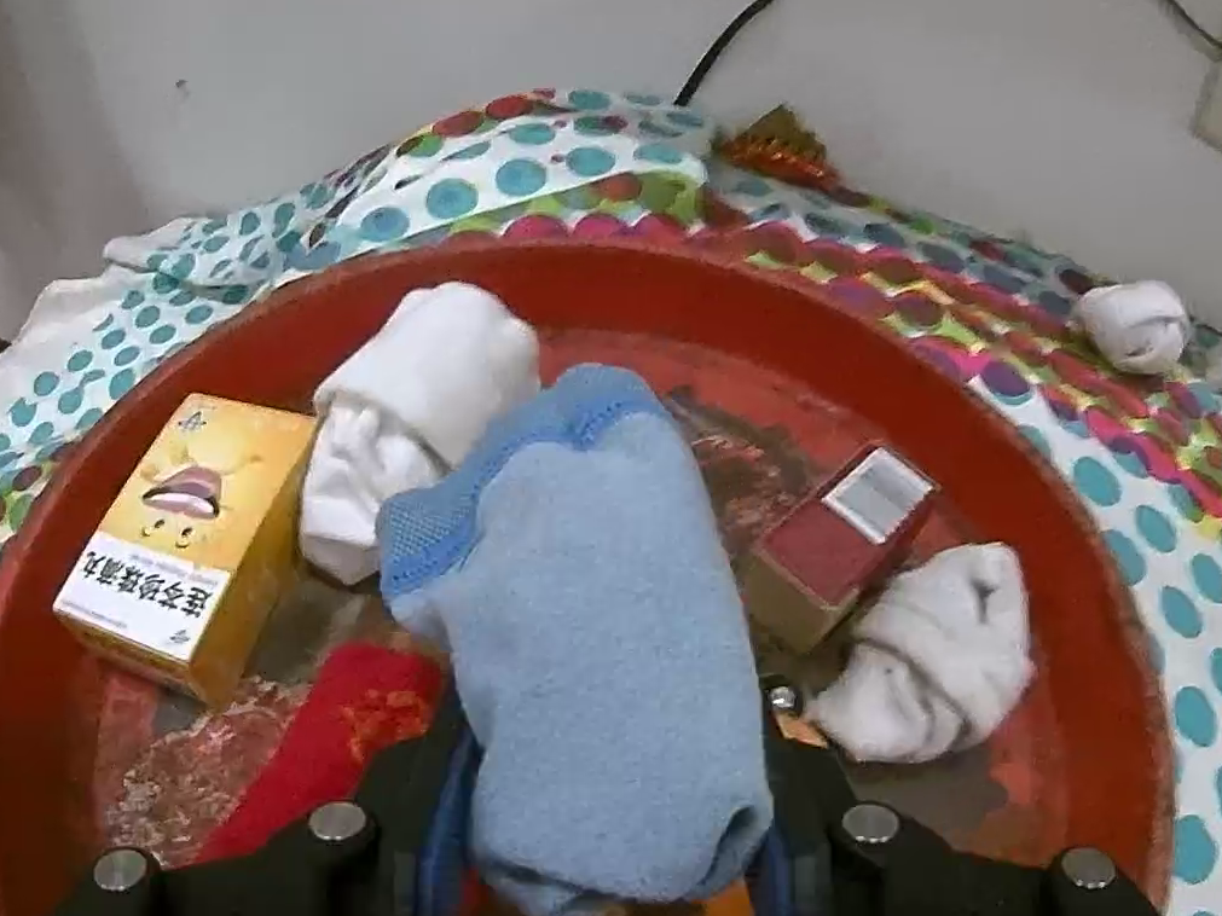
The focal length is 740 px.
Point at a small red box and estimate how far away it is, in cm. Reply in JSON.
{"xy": [811, 566], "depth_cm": 18.6}
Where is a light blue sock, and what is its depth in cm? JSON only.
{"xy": [569, 577], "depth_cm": 9.7}
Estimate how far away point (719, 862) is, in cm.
8.2
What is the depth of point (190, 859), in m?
0.15
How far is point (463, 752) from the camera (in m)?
0.09
